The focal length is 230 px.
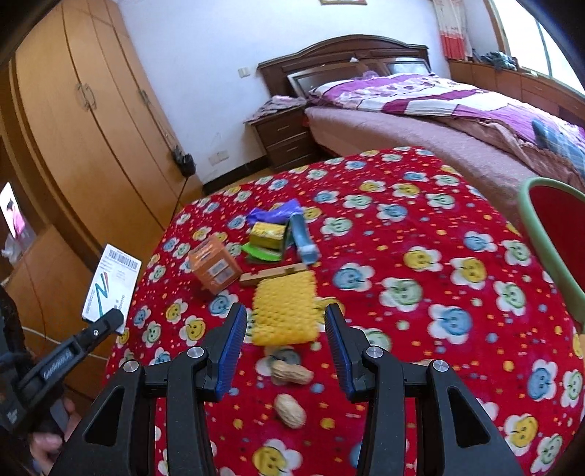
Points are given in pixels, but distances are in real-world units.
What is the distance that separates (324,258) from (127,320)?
304 mm

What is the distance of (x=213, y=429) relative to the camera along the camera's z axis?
138 mm

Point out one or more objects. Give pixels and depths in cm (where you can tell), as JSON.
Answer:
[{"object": "pale wooden strip", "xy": [274, 275], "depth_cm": 23.4}, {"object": "wooden wardrobe", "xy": [84, 120]}, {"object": "yellow-green packet", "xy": [267, 234], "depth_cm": 26.5}, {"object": "orange carton", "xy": [214, 269], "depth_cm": 23.6}, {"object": "bed", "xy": [439, 109], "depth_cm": 65.4}]

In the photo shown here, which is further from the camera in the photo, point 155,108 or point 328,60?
point 328,60

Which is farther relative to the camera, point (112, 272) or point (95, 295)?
point (112, 272)

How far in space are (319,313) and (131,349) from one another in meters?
0.253

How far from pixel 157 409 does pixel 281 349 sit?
0.153 meters

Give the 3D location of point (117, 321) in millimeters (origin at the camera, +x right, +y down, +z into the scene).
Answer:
(-163, 68, 163)

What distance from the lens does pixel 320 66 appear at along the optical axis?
1529mm

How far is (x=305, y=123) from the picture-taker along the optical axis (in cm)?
157.8

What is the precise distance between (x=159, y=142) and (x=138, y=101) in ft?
1.159

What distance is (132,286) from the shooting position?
19.7 cm

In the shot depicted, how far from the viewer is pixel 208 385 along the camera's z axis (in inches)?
2.53

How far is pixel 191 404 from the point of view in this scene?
0.050 m

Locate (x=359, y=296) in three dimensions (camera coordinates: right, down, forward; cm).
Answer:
(6.4, 4.0, 19.1)

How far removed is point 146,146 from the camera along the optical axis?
987 millimetres

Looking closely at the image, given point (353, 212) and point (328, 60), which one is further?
point (328, 60)

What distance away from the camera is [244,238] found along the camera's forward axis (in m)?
0.319
